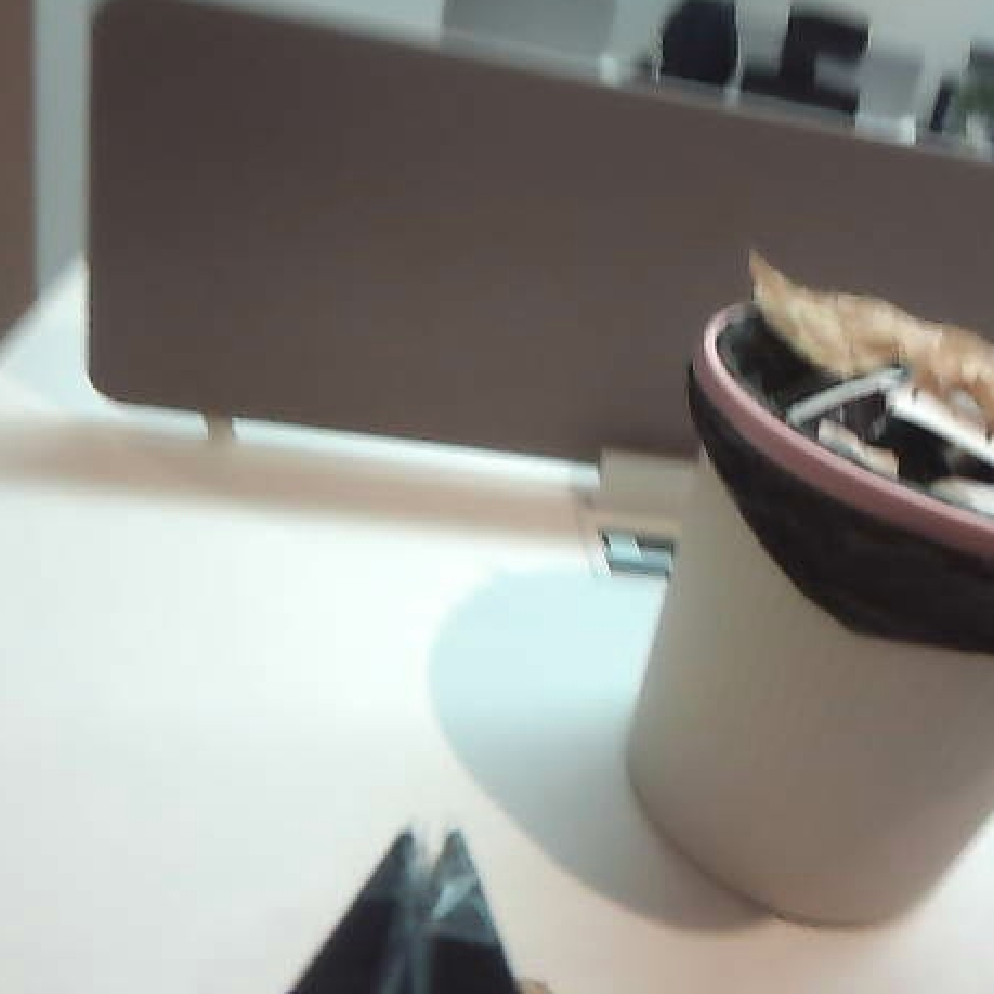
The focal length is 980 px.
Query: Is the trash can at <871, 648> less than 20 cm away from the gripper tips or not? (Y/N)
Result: N
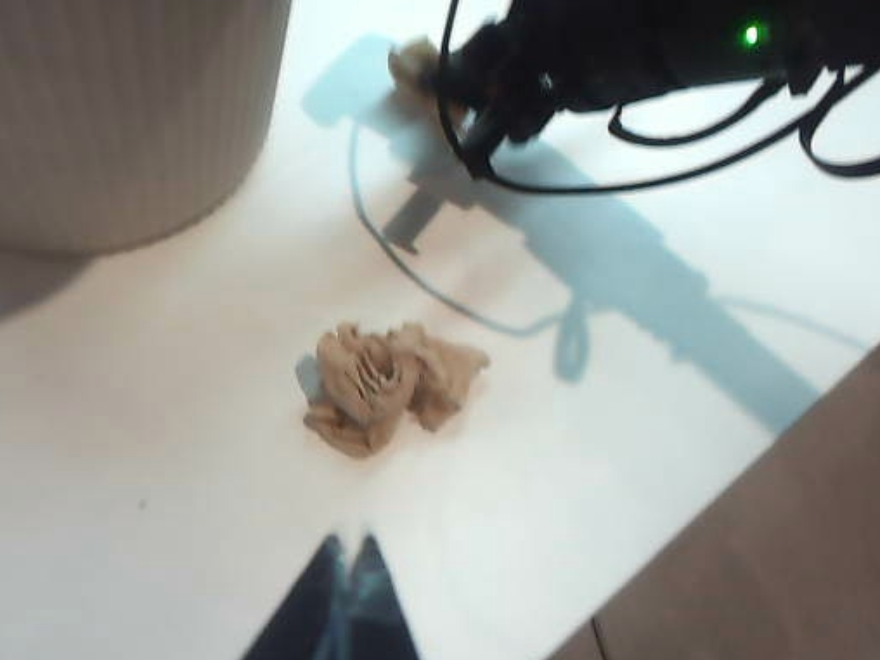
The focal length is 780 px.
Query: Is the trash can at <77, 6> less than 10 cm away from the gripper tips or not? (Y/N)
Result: N
